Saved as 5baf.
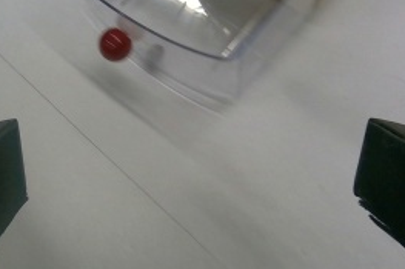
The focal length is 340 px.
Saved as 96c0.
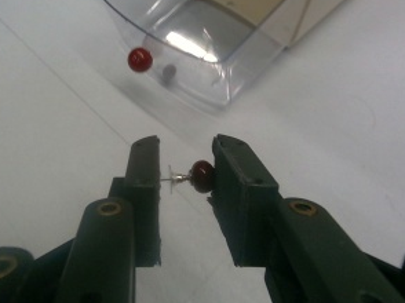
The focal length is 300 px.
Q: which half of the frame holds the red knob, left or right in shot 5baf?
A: Left
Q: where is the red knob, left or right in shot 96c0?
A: Left
